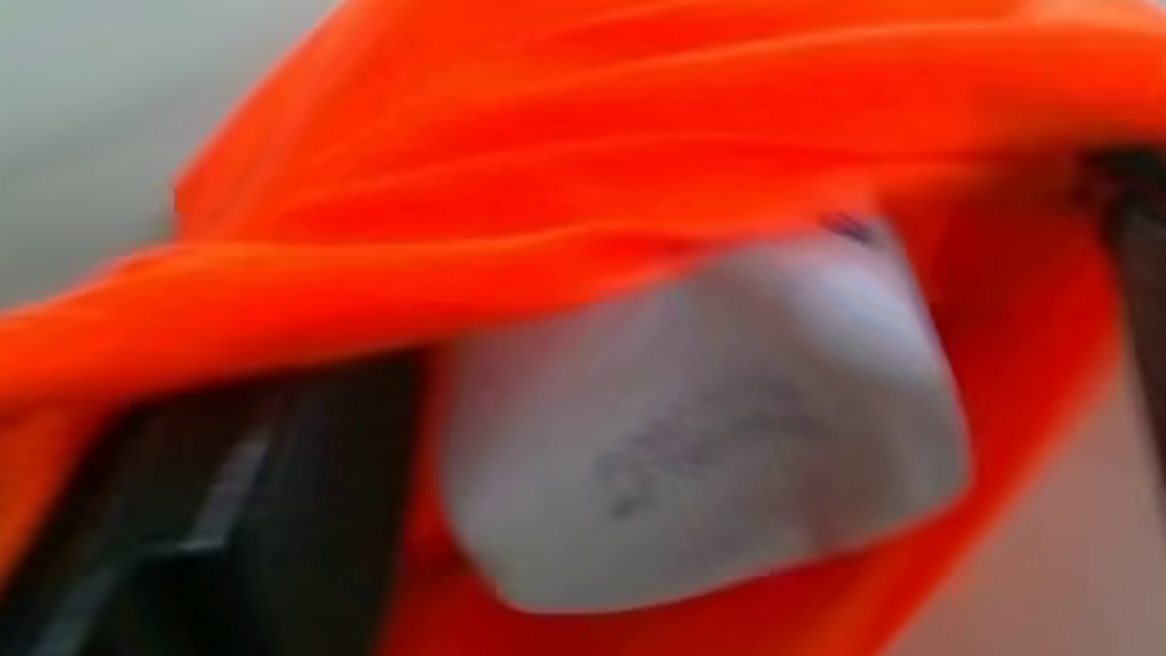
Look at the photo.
the white tube longest dimension: 0.041 meters
the white tube depth from viewpoint: 0.081 meters
